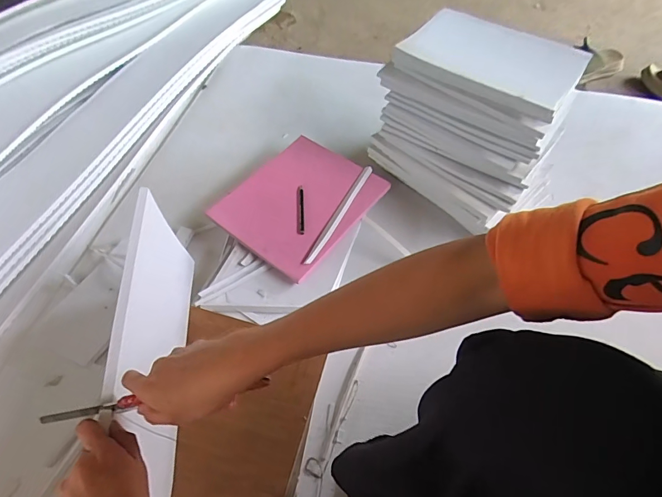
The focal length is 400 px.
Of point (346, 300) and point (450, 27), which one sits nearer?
point (346, 300)

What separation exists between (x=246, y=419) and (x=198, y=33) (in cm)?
105.4

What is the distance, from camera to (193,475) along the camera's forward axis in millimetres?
481

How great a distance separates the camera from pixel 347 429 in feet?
1.930

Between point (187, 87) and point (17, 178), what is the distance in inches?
16.80

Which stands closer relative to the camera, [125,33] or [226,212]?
[226,212]

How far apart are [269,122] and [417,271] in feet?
2.655

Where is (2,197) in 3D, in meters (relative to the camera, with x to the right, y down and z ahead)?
(-0.667, -0.102, 0.782)

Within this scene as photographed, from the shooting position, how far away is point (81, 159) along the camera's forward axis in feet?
3.074

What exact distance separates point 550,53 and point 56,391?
0.954 meters

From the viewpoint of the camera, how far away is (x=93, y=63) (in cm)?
101.9

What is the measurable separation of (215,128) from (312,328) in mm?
822

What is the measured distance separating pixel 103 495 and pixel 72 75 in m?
1.053

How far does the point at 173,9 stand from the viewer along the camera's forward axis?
1069mm

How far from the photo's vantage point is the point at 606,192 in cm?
95.5

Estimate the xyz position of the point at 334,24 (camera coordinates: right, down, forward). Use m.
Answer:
(0.010, -0.725, 1.315)

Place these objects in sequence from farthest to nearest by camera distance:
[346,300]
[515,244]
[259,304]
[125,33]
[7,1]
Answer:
[7,1]
[125,33]
[259,304]
[346,300]
[515,244]

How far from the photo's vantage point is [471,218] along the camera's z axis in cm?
71.6

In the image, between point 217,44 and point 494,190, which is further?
point 217,44

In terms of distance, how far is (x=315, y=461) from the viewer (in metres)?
0.562

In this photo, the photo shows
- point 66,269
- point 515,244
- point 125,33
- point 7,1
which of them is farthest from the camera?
point 7,1

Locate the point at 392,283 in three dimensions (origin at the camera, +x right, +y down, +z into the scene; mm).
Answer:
(44, 26, 299)

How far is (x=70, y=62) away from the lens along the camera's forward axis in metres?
0.983
